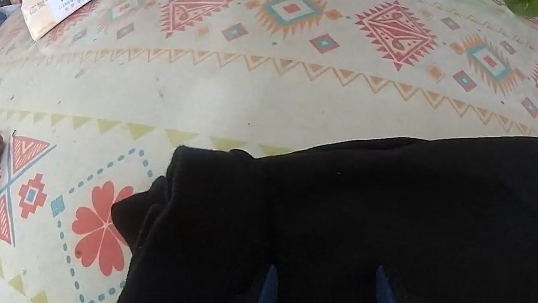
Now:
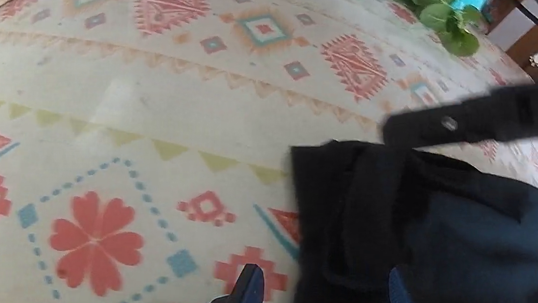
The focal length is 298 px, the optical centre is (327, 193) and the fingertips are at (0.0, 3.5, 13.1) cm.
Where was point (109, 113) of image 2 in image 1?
[130, 109]
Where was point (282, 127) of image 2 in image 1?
[301, 102]
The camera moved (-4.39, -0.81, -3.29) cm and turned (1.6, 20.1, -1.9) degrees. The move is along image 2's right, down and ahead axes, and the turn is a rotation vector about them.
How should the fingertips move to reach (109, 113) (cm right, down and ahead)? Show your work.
Match in image 1: (130, 109)
Lens distortion: large, but it mostly cancels out here
With the camera's turn undone = (130, 109) rotated by (-1.6, -20.1, 1.9) degrees = (-68, 75)
Shift in x = -68 - 109 = -177 px
Pixels from centre = -68 - 327 = -395 px
Depth = (focal length * move right - pixels from centre * move ahead) / shift = (298 * (-4.39) - (-395) * (-3.29)) / (-177) = (-1308.22 - 1299.55) / (-177) = -2607.77 / (-177) = 14.7 cm
Right of the camera ~ -13.8 cm
Down from the camera ~ -5.1 cm
From the fingertips = (right, down, depth) - fingertips = (-13.8, -5.1, 14.7) - (0.0, 3.5, 13.1) = (-13.8, -8.6, 1.6) cm
If I closed now, would that point be between the fingertips? no
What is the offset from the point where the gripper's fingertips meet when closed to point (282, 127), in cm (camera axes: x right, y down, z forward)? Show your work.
Match in image 1: (301, 102)
Lens distortion: small
With the camera's turn undone = (301, 102) rotated by (-1.6, -20.1, 1.9) degrees = (192, 100)
Shift in x = 192 - 282 = -90 px
Pixels from centre = 192 - 327 = -135 px
Depth = (focal length * move right - pixels from centre * move ahead) / shift = (298 * (-4.39) - (-135) * (-3.29)) / (-90) = (-1308.22 - 444.15) / (-90) = -1752.37 / (-90) = 19.5 cm
Right of the camera = (x - centre x) * depth / focal length = (282 - 327) * 19.5 / 298 = -2.9 cm
Down from the camera = (y - centre y) * depth / focal length = (127 - 193) * 19.5 / 298 = -4.3 cm
From the fingertips = (right, down, depth) - fingertips = (-2.9, -4.3, 19.5) - (0.0, 3.5, 13.1) = (-2.9, -7.8, 6.4) cm
If I closed now, would that point be between the fingertips? no
